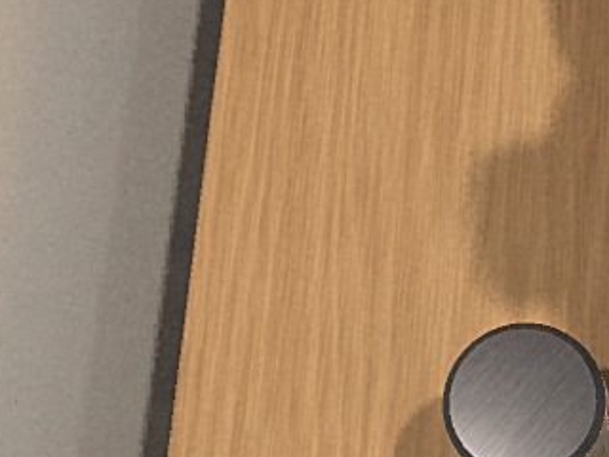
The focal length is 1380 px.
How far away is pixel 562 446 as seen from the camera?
59.3 centimetres

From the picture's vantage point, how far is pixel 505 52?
77.9 centimetres

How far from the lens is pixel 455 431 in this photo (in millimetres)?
608

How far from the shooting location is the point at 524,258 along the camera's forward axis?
739 millimetres

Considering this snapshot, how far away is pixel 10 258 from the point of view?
0.81m

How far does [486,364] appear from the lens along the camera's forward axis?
61.4 cm
